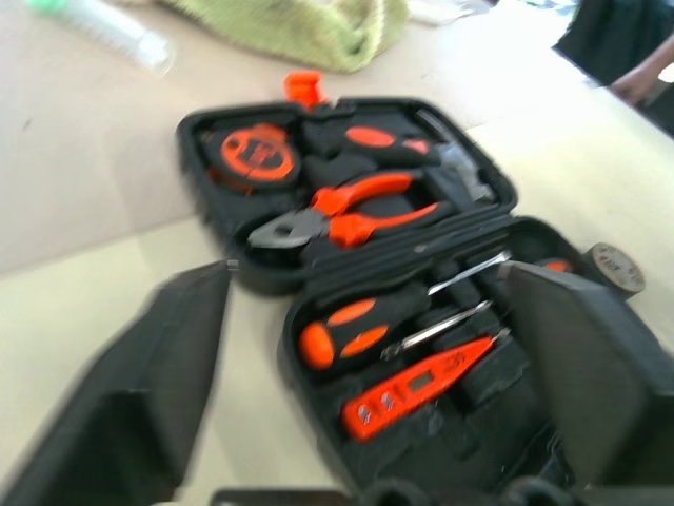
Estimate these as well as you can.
<question>For this photo, is the surface at column 160, row 304 or the surface at column 257, row 409 closer to the camera?
a. the surface at column 257, row 409 b. the surface at column 160, row 304</question>
<answer>b</answer>
<question>For this photo, is the small orange screwdriver located at column 419, row 386 or the surface at column 499, row 328 closer to the camera?
a. the surface at column 499, row 328 b. the small orange screwdriver located at column 419, row 386</question>
<answer>b</answer>
<question>For this photo, is the surface at column 611, row 100 or the surface at column 214, row 213 closer to the camera?
a. the surface at column 214, row 213 b. the surface at column 611, row 100</question>
<answer>a</answer>
<question>For this photo, is the surface at column 239, row 22 or the surface at column 347, row 296 closer to the camera?
a. the surface at column 239, row 22 b. the surface at column 347, row 296</question>
<answer>b</answer>
<question>The small orange screwdriver located at column 419, row 386 is how far from the surface at column 499, row 328?
a. 7 cm b. 11 cm c. 18 cm</question>
<answer>a</answer>
